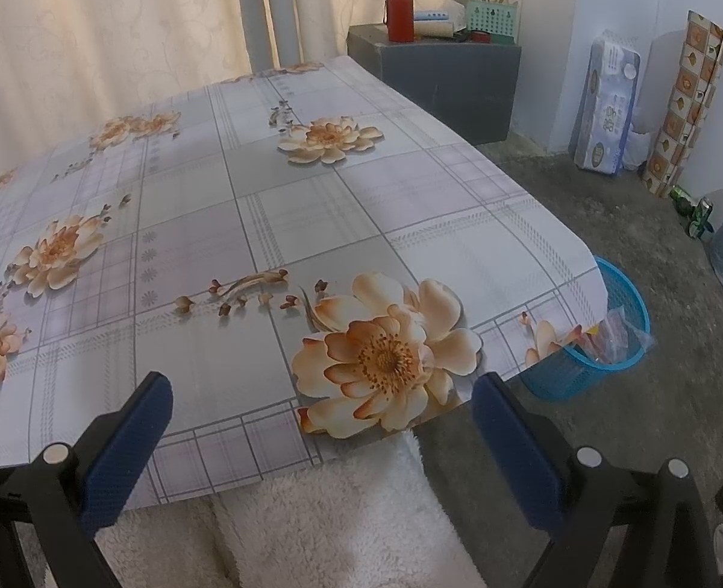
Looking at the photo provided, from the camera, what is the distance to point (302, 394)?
0.662 ft

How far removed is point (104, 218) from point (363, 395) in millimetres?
308

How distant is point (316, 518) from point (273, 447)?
0.046 meters

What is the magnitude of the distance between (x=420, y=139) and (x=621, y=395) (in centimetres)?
67.3

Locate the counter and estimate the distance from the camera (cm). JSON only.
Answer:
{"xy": [197, 233], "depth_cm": 28.6}

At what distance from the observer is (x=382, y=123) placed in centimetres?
39.5

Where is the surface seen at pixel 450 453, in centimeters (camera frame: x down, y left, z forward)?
(27.3, -15.8, 58.7)

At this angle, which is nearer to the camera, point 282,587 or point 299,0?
point 282,587

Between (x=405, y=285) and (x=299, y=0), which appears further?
(x=299, y=0)

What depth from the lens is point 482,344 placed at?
0.731 feet

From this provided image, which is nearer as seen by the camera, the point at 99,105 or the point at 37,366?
the point at 37,366

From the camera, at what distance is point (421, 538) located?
17.4cm

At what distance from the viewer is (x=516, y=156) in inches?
46.37

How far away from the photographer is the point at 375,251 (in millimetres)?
268

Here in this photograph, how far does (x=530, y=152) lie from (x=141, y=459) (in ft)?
4.733

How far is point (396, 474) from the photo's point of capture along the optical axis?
19.0 centimetres

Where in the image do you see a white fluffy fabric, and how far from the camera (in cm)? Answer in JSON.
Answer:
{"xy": [348, 552], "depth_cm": 15.9}

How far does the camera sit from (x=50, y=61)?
2.020 ft

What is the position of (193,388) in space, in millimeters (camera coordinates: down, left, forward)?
(58, 99, 201)
